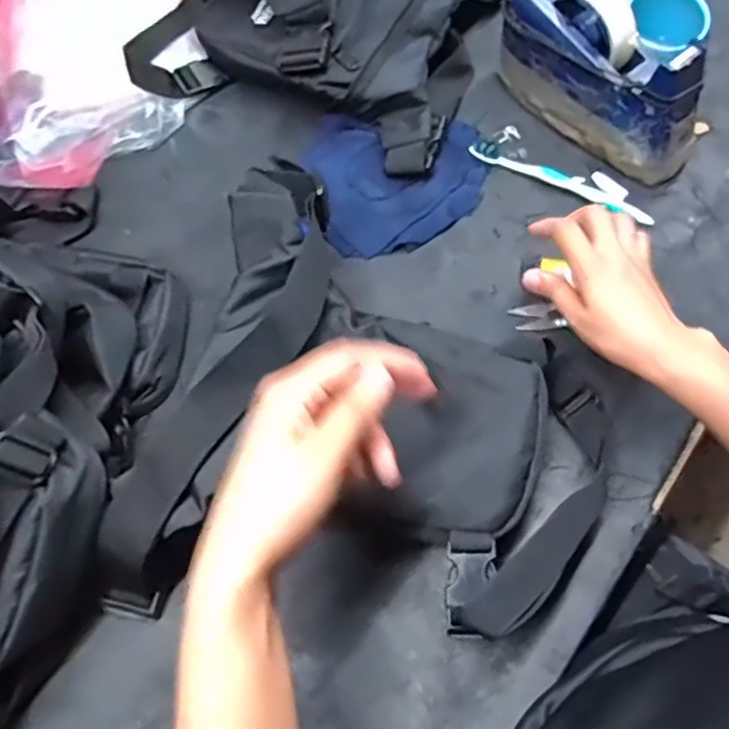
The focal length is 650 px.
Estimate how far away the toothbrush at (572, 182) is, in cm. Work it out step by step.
Edge pixels: (469, 147), (653, 218)
True size parallel to the image plane ~ 18.0 cm
Apparent size = sqrt((653 - 469)**2 + (218 - 147)**2) = 197 px
Depth = focal length * true size / apparent size = 650 * 18.0 / 197 = 59.4 cm
